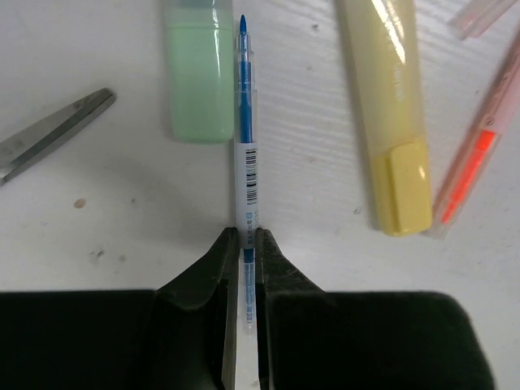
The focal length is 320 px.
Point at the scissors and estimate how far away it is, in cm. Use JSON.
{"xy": [36, 141], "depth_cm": 13.2}
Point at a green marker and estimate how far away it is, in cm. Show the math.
Pixel: (199, 24)
Edge pixels: (169, 72), (233, 70)
Apparent size = √((233 - 169)² + (72 - 70)²) = 64 px
Actual size ≈ 2.5 cm
Distance = focal length × actual size / apparent size = 320 × 2.5 / 64 = 12.5 cm
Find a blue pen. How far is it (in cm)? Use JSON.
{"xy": [246, 152], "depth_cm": 13.0}
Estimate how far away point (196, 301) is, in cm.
6.7
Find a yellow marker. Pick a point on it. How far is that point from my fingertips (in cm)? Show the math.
Where the fingertips would meet: at (249, 234), depth ≈ 14.9 cm
Yellow marker: at (379, 30), depth ≈ 11.5 cm
Ahead = object depth - fingertip depth = 11.5 - 14.9 = -3.4 cm
Right of the fingertips ≈ 4.9 cm
Down from the fingertips ≈ -7.8 cm
Distance = √(ahead² + right² + down²) = √((-3.4)² + 4.9² + (-7.8)²) = 9.8 cm
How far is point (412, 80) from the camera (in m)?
0.12
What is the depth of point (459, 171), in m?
0.14
